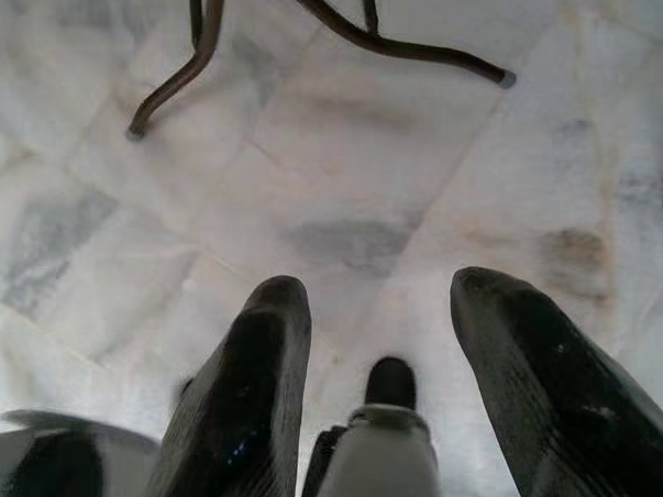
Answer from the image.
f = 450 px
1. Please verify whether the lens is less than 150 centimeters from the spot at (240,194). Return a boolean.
True
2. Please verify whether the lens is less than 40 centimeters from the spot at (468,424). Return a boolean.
False
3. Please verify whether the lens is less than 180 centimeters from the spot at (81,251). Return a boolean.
True
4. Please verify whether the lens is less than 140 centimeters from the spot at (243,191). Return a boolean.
True
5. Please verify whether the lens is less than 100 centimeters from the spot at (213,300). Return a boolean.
True
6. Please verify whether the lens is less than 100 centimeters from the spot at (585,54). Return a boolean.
True
